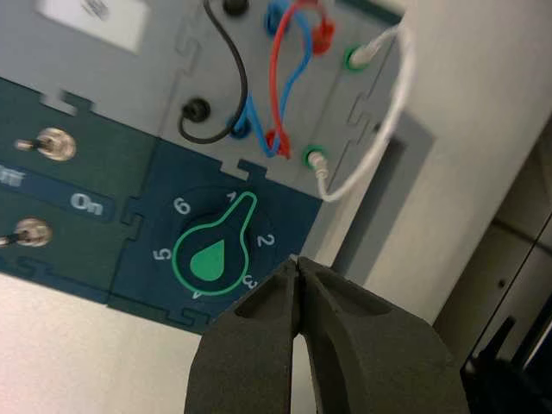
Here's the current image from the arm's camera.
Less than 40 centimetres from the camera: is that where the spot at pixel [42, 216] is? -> yes
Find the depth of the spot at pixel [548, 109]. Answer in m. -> 0.31 metres
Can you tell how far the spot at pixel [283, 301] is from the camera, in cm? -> 10 centimetres
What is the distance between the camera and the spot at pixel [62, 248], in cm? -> 22 centimetres
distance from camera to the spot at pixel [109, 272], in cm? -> 22 centimetres
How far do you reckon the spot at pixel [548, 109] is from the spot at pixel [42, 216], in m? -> 0.38 metres
